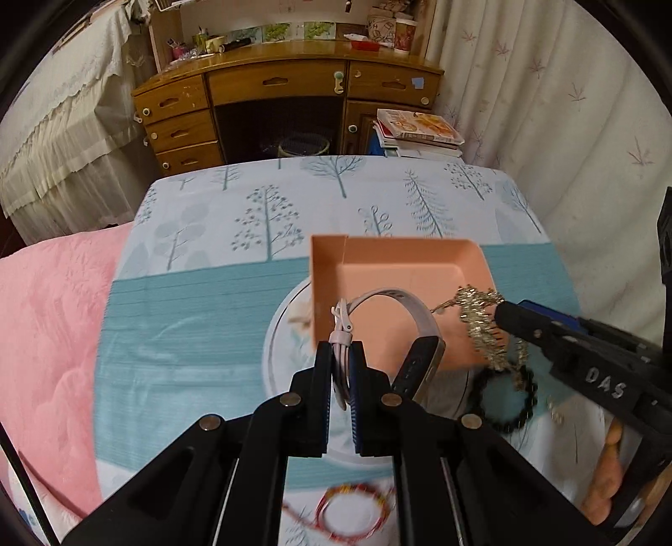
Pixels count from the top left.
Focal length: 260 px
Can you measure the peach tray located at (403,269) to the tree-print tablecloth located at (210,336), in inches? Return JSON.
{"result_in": 8}
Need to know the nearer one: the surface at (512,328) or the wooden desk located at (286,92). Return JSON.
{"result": "surface at (512,328)"}
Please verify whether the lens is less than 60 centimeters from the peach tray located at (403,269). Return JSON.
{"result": true}
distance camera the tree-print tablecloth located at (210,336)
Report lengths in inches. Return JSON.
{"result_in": 9}
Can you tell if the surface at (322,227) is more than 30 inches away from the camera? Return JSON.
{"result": false}
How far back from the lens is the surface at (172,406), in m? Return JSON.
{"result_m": 0.19}
